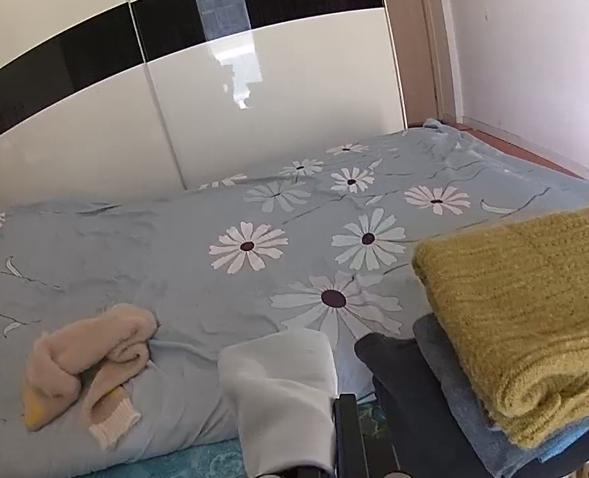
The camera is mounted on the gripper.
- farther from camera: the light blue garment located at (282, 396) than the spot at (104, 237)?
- No
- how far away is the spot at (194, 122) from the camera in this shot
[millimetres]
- Looking through the camera, the spot at (194, 122) is about 1582 millimetres away.
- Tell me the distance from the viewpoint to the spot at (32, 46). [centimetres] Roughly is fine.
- The distance from the camera to the spot at (32, 46) is 127 centimetres.
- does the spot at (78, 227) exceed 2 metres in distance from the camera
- No
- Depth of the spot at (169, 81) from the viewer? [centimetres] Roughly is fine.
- The camera is separated from the spot at (169, 81) by 149 centimetres.
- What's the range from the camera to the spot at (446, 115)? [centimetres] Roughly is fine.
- Relative to the camera, the spot at (446, 115) sits at a depth of 314 centimetres.
